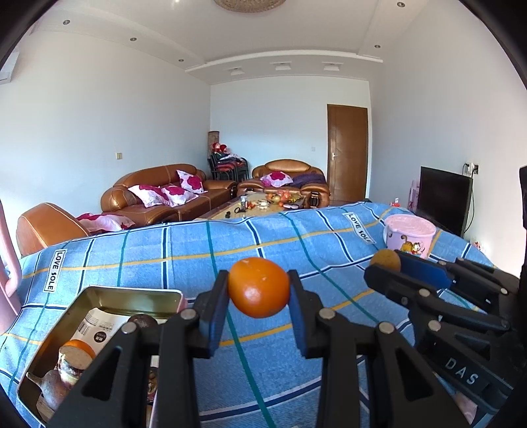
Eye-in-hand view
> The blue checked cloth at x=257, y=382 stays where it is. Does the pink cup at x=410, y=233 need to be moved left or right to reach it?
left
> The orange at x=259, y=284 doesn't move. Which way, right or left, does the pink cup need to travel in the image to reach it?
left
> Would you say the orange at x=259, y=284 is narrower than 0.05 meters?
yes
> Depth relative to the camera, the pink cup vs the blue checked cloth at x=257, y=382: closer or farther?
farther
